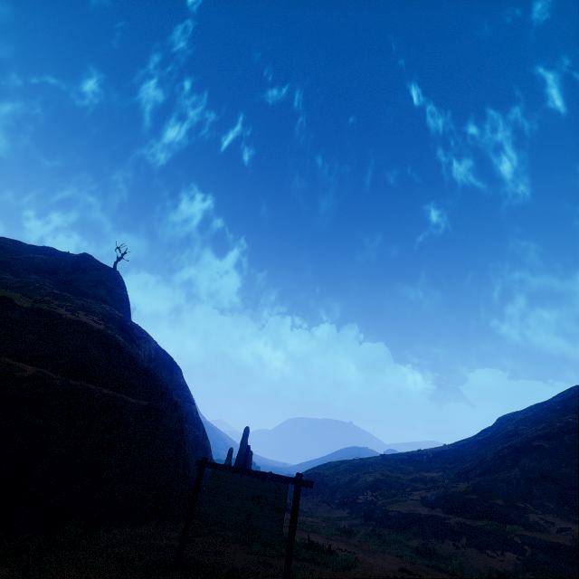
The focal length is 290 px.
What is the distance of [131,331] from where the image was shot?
24609mm

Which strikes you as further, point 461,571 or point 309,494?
point 309,494

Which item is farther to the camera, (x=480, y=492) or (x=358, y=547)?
(x=480, y=492)

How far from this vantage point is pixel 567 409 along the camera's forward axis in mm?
31203

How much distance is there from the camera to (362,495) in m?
27.9

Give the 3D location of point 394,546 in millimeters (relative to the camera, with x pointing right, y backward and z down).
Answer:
(5413, -14867, 13218)

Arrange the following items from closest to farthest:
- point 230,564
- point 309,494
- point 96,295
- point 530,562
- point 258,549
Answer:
point 230,564
point 258,549
point 530,562
point 96,295
point 309,494

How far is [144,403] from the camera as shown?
504 inches

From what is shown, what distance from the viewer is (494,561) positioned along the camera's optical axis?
1332cm

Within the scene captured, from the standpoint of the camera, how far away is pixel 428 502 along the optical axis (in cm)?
2173

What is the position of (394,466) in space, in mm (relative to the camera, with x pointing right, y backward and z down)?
(13755, -37781, 23082)

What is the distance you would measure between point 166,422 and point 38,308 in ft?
25.1

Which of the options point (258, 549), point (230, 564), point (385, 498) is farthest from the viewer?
point (385, 498)

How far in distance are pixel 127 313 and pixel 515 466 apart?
3974 cm

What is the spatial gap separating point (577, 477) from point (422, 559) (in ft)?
44.5

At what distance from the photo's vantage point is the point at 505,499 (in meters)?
18.8

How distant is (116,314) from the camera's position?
26672 millimetres

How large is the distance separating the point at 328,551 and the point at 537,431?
22.4 metres

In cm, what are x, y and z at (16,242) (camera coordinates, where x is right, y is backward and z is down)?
(-3274, -3475, -570)

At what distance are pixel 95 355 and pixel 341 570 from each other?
41.3 ft

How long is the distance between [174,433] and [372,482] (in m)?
25.3

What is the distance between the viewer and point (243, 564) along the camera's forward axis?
314 inches

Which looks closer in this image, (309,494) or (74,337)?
(74,337)
